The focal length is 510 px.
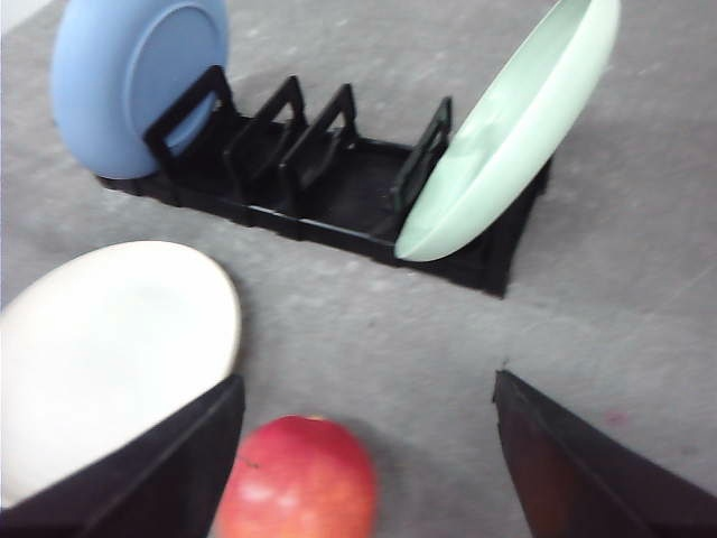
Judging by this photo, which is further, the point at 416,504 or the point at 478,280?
the point at 478,280

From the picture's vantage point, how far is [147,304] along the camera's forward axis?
1.329 ft

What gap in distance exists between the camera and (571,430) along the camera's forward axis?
0.093m

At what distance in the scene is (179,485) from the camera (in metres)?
0.090

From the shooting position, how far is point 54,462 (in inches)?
13.16

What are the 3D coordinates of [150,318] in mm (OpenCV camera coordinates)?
(-169, 40, 396)

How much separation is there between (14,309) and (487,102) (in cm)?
40.0

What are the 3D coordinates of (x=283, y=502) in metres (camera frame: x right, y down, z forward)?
(-0.038, 0.105, 0.227)

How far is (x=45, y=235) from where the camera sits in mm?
477

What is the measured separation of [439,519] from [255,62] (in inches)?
20.89

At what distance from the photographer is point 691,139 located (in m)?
0.413

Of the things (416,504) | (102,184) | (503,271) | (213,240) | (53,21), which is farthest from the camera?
(53,21)

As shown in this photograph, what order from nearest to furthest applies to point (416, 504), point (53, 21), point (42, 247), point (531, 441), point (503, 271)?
point (531, 441), point (416, 504), point (503, 271), point (42, 247), point (53, 21)

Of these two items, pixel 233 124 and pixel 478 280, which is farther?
pixel 233 124

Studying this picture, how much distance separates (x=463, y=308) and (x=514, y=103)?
0.480ft

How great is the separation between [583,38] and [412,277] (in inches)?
7.72

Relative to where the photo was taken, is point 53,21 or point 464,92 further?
point 53,21

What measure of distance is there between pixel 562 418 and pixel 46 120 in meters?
0.689

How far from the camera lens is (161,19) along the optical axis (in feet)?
1.258

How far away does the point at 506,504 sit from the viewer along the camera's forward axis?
0.275m

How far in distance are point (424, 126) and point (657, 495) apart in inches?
17.43

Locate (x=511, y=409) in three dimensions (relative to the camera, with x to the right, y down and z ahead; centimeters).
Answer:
(3.1, 3.1, 11.1)

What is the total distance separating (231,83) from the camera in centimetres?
58.4
